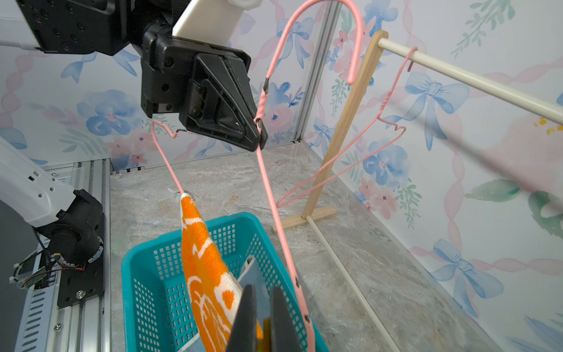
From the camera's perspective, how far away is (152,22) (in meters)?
0.205

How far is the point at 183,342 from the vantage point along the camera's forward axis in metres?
0.400

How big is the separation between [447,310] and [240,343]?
2.313ft

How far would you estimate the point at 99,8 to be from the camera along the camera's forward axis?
0.192m

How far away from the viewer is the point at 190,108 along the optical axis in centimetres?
19.3

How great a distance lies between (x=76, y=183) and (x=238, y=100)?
2.211ft

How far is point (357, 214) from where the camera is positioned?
2.387 feet

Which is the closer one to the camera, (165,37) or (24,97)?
(165,37)

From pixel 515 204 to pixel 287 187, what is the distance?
0.541 meters

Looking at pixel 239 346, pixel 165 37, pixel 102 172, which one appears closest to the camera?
pixel 239 346

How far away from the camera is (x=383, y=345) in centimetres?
47.9

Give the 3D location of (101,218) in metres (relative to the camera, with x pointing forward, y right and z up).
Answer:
(0.525, -0.445, -0.098)

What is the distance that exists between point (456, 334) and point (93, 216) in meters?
0.817

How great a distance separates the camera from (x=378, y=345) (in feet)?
1.560

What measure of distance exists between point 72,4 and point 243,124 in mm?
179

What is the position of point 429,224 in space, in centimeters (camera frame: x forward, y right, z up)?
(62.0, 40.4, -12.3)

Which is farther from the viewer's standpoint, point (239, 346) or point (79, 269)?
point (79, 269)

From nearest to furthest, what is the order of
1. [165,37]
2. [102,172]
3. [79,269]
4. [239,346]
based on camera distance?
[239,346], [165,37], [79,269], [102,172]

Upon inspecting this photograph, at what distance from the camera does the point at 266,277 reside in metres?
0.463

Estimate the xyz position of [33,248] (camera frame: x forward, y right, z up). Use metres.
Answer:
(0.452, -0.534, -0.146)

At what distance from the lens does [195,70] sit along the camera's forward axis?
0.574 ft

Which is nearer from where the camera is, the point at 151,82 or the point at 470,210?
the point at 151,82

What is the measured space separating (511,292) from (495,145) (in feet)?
0.984
